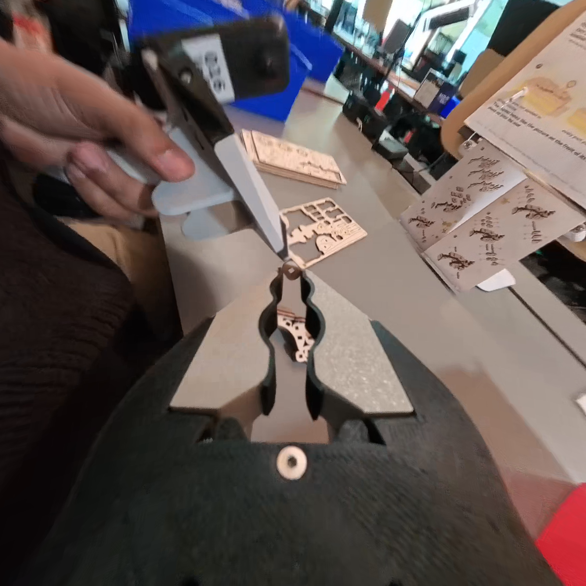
distance camera the surface at (577, 66)
Use cm.
=> 33.4 cm
distance camera the punched-out wooden sheet at (323, 233)
Use cm.
=> 34.7 cm
distance camera the counter at (396, 317)
Use cm.
=> 30.4 cm
distance camera the surface at (308, 432)
Use cm.
=> 18.7 cm
distance camera the surface at (14, 559)
Use cm.
=> 10.1 cm
distance camera the surface at (492, 313)
Use cm.
=> 39.8 cm
The surface at (29, 392) is how far from the camera (cm)?
=> 9.3 cm
In this picture, how far from the camera is the surface at (562, 276) (cm)?
=> 182.4 cm
